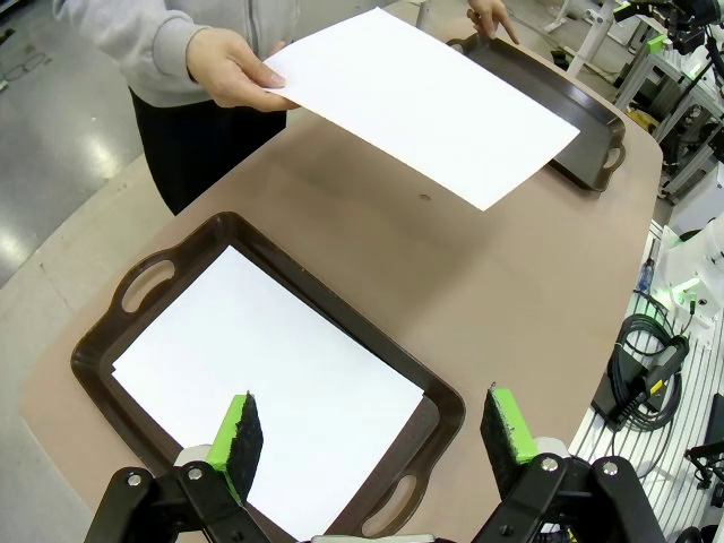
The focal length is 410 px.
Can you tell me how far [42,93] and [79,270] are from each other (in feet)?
4.635

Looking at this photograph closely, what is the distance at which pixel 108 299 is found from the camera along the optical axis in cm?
44.4

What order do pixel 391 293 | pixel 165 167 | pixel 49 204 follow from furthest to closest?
1. pixel 49 204
2. pixel 165 167
3. pixel 391 293

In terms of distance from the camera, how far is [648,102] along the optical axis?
80.05 inches

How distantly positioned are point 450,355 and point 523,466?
39.2 centimetres

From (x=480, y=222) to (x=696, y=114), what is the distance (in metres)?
2.453

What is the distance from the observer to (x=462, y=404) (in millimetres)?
440

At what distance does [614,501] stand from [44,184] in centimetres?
211.4

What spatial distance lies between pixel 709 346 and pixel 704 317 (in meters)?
0.079

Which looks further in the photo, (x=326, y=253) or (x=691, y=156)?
(x=691, y=156)

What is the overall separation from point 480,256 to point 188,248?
0.386 meters

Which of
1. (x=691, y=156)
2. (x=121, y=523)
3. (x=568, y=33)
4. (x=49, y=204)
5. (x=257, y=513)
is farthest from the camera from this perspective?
(x=568, y=33)

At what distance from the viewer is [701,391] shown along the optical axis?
672 millimetres

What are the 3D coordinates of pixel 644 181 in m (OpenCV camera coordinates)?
(0.573, -0.224, 0.692)

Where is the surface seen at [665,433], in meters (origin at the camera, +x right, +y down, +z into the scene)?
(0.590, 0.286, 0.621)

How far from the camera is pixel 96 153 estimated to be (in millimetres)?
1514

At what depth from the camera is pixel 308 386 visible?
17.42 inches

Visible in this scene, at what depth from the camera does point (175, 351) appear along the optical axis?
1.428 ft

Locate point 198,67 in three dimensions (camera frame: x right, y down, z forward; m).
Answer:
(-0.170, -0.223, 0.343)

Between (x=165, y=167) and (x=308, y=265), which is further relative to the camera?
(x=165, y=167)

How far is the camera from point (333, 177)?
56.9cm

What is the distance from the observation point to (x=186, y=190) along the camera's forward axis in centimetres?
68.9

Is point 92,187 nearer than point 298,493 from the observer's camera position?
No
